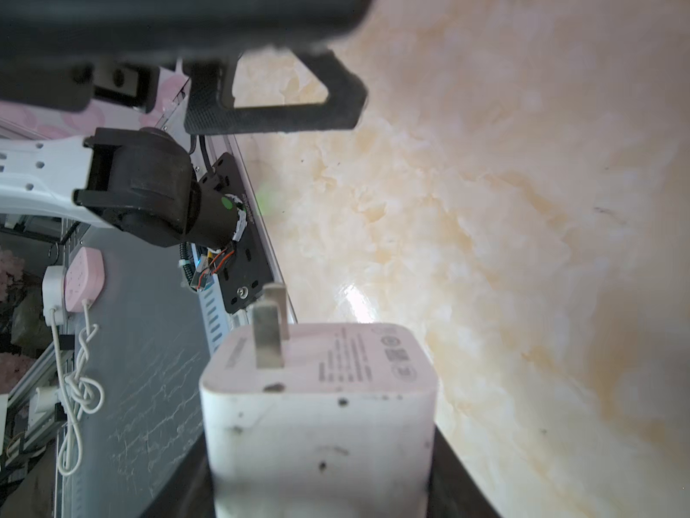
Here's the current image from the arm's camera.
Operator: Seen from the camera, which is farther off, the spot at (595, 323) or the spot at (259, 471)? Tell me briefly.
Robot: It's the spot at (595, 323).
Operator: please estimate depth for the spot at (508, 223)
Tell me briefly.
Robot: Maybe 21.6 centimeters.
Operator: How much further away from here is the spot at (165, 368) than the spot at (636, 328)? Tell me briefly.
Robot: About 19.0 centimeters further away.
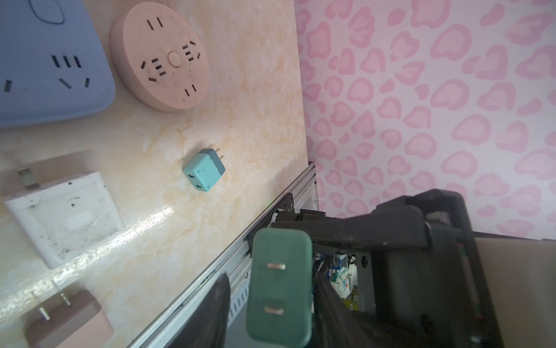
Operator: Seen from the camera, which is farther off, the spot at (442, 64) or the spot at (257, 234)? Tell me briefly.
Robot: It's the spot at (442, 64).
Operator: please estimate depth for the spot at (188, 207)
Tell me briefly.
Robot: Maybe 27.9 centimeters.
